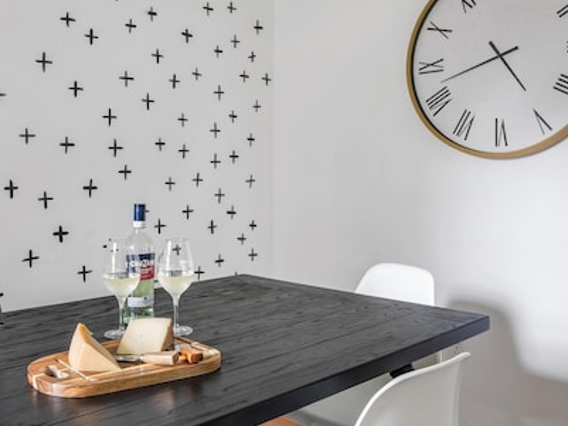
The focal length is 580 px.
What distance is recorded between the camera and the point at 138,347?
1.19 metres

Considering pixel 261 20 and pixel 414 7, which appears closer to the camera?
pixel 414 7

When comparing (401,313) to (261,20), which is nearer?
(401,313)

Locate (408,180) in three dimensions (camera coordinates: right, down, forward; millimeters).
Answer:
(532, -143, 2570)

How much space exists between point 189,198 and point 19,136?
0.87 m

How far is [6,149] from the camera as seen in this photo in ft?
6.76

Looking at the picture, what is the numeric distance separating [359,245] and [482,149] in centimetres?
73

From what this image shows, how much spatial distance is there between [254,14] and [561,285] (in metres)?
1.89

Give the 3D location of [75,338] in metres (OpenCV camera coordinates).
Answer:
(-0.40, 0.24, 1.10)

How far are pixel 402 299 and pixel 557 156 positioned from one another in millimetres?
752

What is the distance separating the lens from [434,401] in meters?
1.16

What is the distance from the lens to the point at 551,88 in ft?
7.03

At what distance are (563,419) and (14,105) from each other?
229 cm

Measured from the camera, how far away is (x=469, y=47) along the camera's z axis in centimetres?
234

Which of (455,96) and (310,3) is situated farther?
(310,3)

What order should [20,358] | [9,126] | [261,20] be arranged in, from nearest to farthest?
[20,358], [9,126], [261,20]

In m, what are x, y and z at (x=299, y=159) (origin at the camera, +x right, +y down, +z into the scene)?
(0.08, -0.28, 3.01)

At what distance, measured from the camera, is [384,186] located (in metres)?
2.66

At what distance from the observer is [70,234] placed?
228 cm

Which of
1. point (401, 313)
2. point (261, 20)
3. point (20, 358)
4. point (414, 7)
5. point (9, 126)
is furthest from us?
point (261, 20)

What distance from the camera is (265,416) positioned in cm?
105

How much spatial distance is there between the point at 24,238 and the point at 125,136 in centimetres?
60

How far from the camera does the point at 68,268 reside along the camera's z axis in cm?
228
